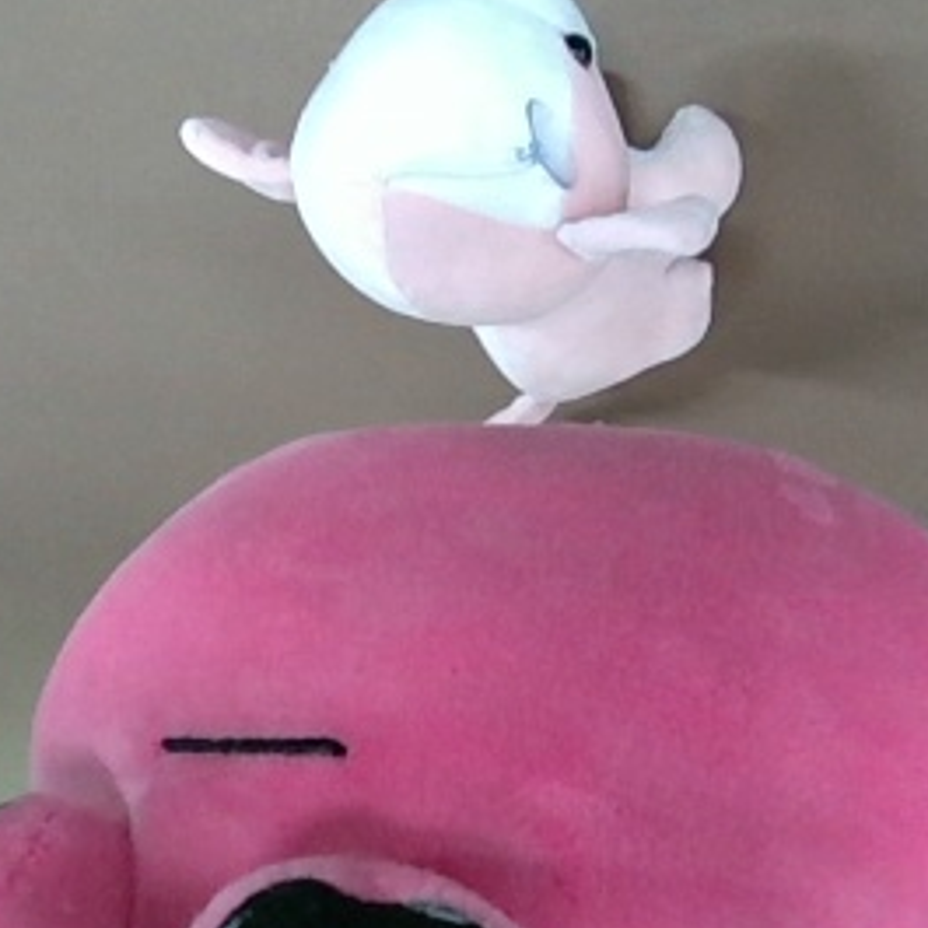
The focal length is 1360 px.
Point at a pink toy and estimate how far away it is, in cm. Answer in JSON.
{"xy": [464, 173], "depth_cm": 38.1}
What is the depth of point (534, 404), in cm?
53.4
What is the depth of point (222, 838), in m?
0.184
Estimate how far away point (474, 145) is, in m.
0.378
